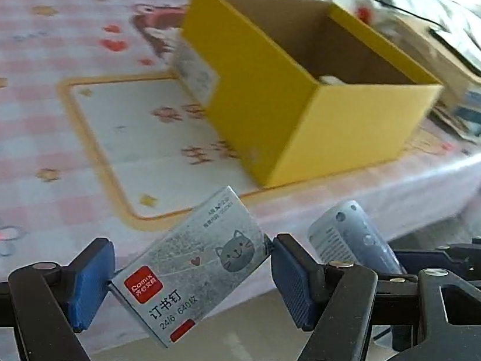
Question: What is the true length of the small staple box at (191, 277), not its size in pixels?
Answer: 4.8 centimetres

Question: How much distance separates the camera from the small staple box at (191, 277)?
Answer: 13.3 centimetres

